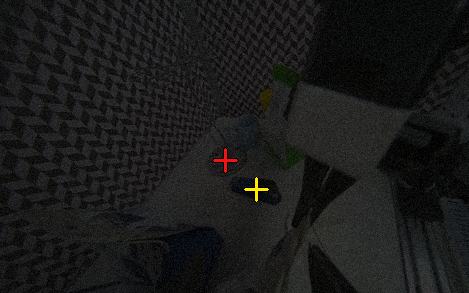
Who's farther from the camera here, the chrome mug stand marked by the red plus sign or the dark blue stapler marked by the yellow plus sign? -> the chrome mug stand
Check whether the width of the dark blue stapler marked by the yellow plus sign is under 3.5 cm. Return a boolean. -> false
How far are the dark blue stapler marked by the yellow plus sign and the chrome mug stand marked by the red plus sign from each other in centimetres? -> 19.2 cm
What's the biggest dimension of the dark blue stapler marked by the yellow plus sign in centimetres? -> 14.7 cm
